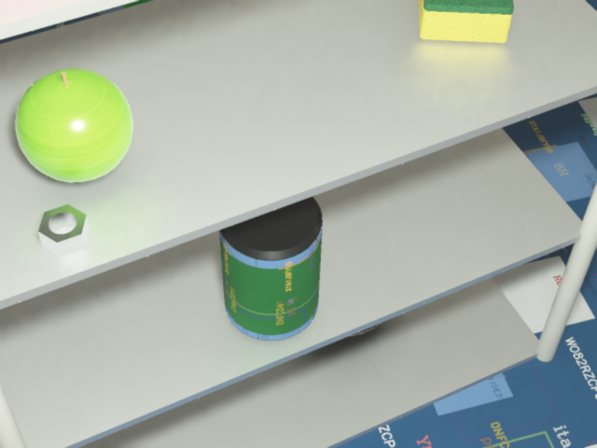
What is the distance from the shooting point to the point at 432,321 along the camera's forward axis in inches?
40.03

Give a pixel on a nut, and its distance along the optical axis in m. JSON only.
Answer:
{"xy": [60, 221], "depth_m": 0.605}

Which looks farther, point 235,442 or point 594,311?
point 594,311

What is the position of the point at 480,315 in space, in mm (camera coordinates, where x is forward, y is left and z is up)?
(1022, -184, -93)

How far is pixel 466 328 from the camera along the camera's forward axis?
1.012 meters

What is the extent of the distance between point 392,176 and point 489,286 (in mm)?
220

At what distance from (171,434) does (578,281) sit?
0.394 metres

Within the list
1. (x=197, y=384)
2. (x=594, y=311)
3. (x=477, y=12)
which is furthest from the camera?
(x=594, y=311)

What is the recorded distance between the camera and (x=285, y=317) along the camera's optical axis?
75.4 centimetres

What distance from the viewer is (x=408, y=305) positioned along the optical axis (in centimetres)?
80.3

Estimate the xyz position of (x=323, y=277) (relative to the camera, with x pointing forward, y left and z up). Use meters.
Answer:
(0.819, -0.020, -0.043)

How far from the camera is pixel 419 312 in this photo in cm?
102.4

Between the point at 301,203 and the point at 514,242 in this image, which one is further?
the point at 514,242

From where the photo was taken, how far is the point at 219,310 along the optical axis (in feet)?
2.617

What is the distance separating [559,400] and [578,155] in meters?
0.332

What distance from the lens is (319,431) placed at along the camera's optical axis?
0.937m

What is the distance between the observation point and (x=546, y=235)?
2.791ft

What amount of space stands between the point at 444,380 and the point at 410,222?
0.196 m
